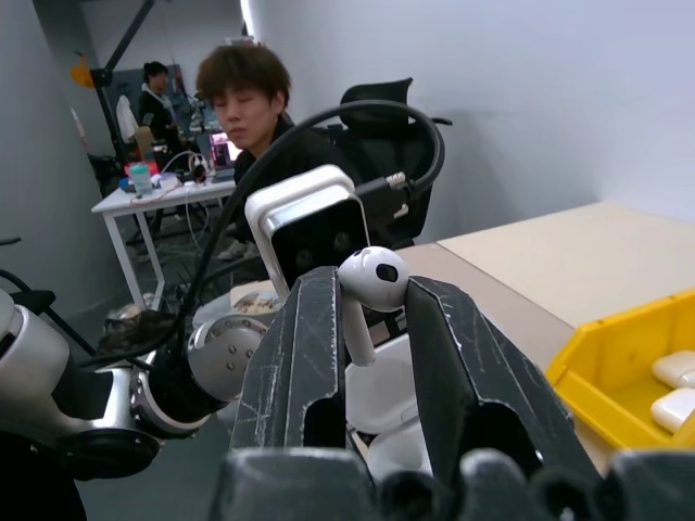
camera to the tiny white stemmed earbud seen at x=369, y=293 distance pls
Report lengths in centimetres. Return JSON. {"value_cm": 9.7}
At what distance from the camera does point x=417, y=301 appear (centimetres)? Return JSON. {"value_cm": 8.8}
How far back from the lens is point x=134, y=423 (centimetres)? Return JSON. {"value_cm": 29.8}
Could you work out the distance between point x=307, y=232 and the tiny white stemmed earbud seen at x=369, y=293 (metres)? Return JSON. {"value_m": 0.078}
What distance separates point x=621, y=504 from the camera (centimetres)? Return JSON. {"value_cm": 4.3}
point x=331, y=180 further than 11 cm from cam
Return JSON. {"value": true}
